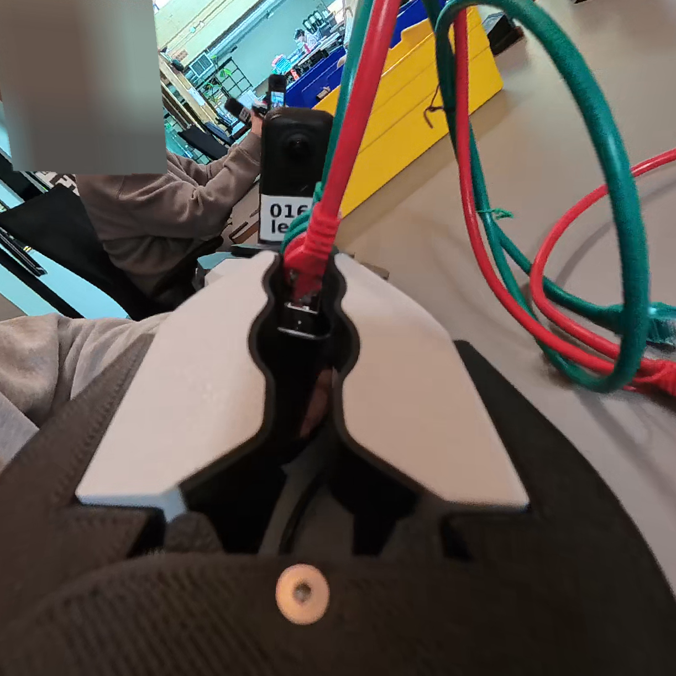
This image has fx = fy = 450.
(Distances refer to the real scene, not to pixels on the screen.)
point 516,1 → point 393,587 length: 12 centimeters.
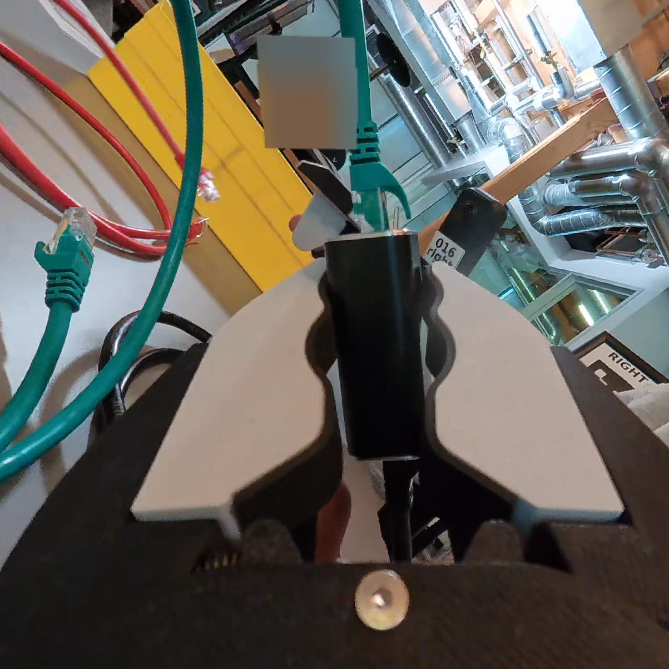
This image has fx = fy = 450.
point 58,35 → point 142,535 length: 54 centimeters.
